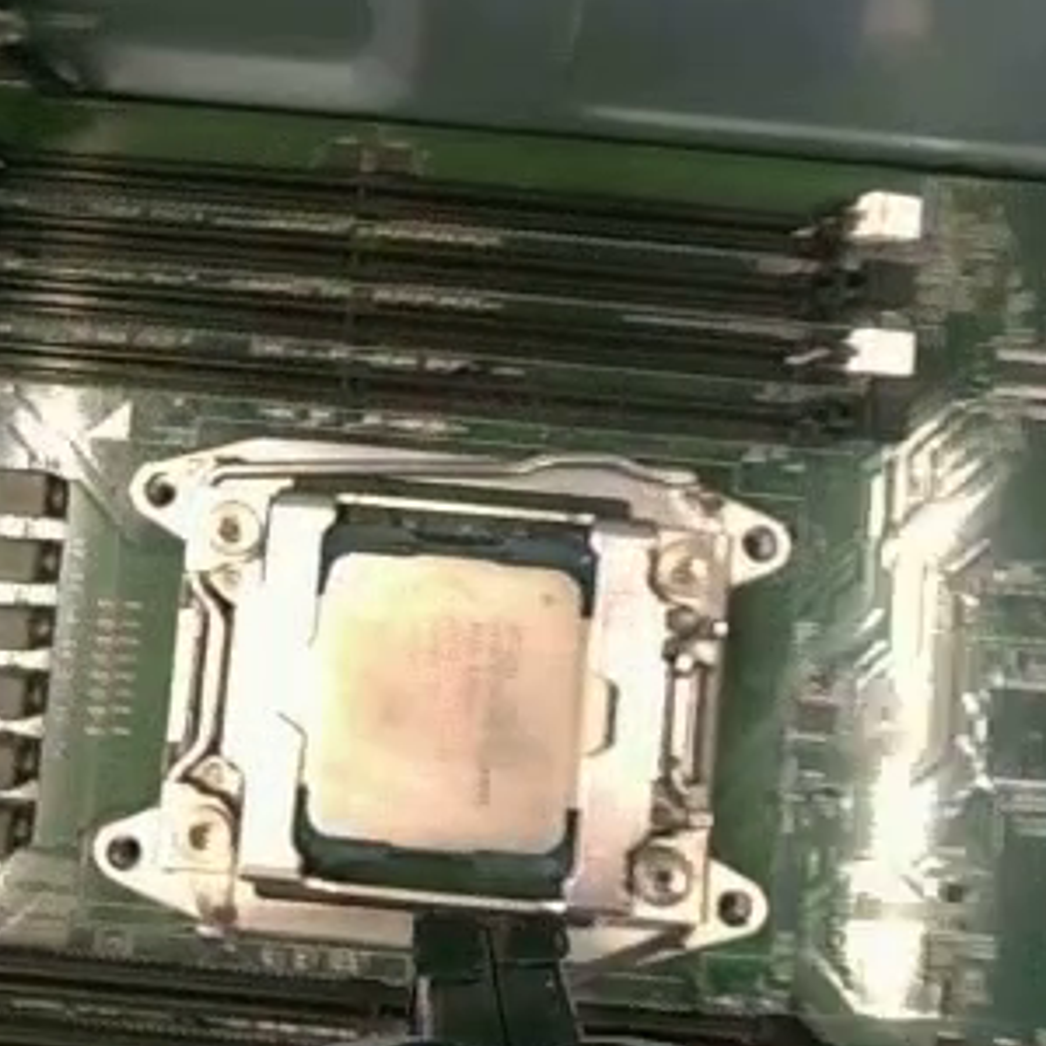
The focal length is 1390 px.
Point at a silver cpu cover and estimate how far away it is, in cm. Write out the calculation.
Pixel: (449, 662)
Edges: (175, 682), (716, 714)
Apparent size = √((716 − 175)² + (714 − 682)²) = 542 px
Actual size ≈ 8.2 cm
Depth = focal length × actual size ÷ apparent size = 1390 × 8.2 ÷ 542 = 21.0 cm
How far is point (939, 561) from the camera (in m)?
0.218
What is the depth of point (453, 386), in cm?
21.8
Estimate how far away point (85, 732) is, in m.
0.214
